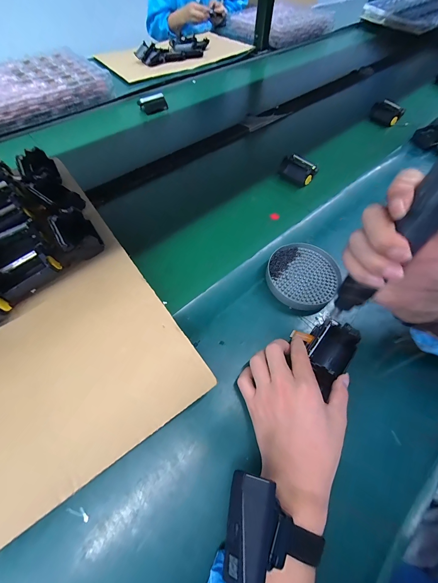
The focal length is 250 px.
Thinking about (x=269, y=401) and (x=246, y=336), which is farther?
(x=246, y=336)

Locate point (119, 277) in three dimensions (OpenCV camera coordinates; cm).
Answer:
(-13.7, -2.0, 34.6)

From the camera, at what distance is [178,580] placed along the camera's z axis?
237 mm

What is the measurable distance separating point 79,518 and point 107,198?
18.95 inches

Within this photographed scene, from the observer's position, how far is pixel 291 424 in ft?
0.830

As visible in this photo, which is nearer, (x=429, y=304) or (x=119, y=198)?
(x=429, y=304)

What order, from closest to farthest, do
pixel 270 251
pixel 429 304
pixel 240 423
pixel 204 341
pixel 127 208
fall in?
pixel 429 304 < pixel 240 423 < pixel 204 341 < pixel 270 251 < pixel 127 208

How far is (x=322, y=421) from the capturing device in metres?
0.257

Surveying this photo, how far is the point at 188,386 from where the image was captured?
26.6 cm

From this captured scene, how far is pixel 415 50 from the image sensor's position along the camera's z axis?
94.1cm

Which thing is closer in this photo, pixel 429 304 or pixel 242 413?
pixel 429 304

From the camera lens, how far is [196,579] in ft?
0.781

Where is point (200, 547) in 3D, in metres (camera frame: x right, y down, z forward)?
(-0.018, 0.254, 0.248)

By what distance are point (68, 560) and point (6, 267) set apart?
326 millimetres

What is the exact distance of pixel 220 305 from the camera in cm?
37.4

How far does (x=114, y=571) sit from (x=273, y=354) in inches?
10.12

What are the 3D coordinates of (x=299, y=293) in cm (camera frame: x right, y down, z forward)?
(12.3, 0.3, 38.3)

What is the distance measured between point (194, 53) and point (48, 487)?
47.43 inches

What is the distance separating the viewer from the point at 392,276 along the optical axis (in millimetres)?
220

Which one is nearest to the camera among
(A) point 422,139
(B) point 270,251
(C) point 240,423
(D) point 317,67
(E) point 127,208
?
(C) point 240,423

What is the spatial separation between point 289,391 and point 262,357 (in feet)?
0.164

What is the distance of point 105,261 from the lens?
0.356m

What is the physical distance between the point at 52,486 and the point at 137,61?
113.4 cm
